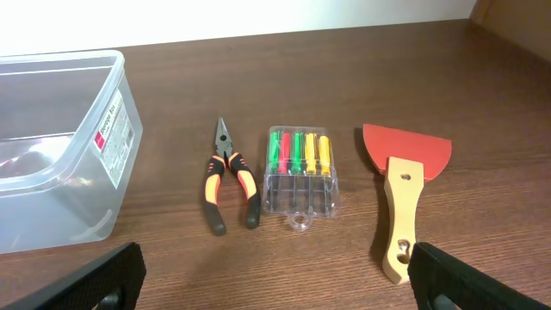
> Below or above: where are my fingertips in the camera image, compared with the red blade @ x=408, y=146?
Below
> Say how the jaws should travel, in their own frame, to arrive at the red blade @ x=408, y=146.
15.2 centimeters right, 5.2 centimeters down, 21.9 centimeters forward
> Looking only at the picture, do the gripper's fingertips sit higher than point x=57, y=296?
Yep
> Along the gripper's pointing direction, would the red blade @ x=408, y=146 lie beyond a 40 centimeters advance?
Nope
